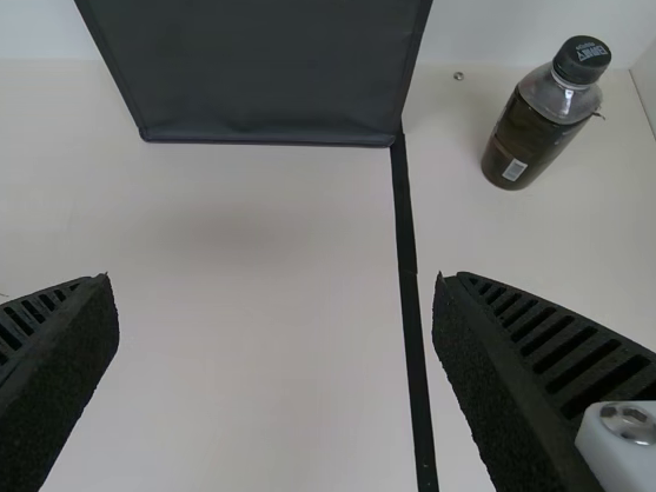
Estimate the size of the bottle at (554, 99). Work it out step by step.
Actual span ≈ 16.4 cm
Edge pixels: (488, 178), (603, 43)
Span in pixels = √((603 - 488)² + (178 - 43)²) = 177 px
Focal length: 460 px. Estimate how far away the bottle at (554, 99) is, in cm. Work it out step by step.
Depth = focal length · actual span / span in pixels = 460 · 16.4 / 177 = 42.6 cm
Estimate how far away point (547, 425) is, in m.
0.07
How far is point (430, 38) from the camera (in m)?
0.56
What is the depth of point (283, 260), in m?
0.48
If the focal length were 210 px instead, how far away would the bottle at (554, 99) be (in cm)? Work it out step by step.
Depth = focal length · actual span / span in pixels = 210 · 16.4 / 177 = 19.5 cm
